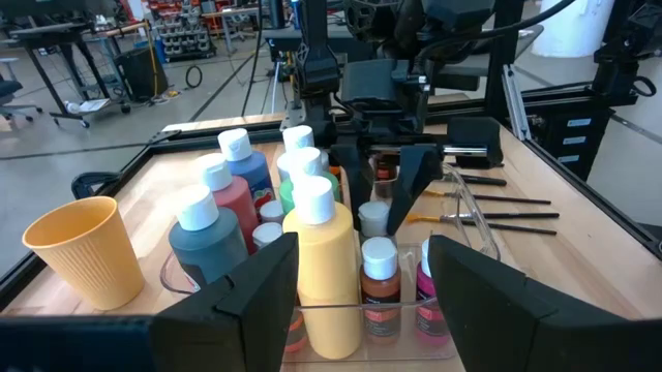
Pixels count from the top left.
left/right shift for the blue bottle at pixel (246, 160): 0.09 m to the left.
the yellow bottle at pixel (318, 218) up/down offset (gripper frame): 0.04 m down.
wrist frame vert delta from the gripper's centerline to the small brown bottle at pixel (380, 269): 0.09 m down.
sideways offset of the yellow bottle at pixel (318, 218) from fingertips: 0.02 m to the left.
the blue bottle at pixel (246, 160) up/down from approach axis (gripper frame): 0.03 m down.
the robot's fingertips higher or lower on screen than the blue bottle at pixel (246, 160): Lower.
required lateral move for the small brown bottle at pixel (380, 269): Right.
